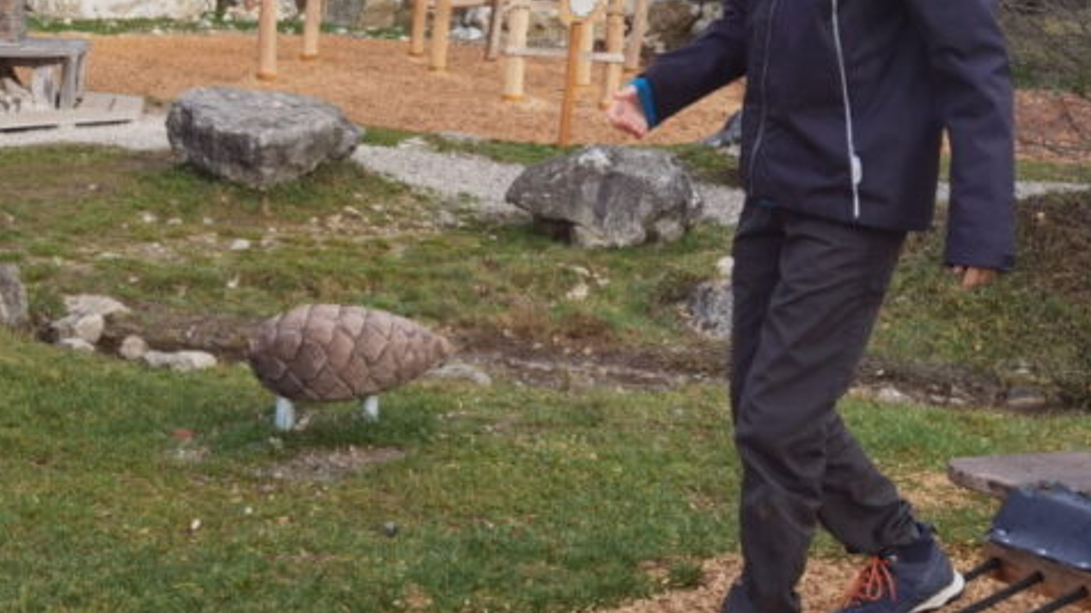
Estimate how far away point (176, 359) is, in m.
7.650
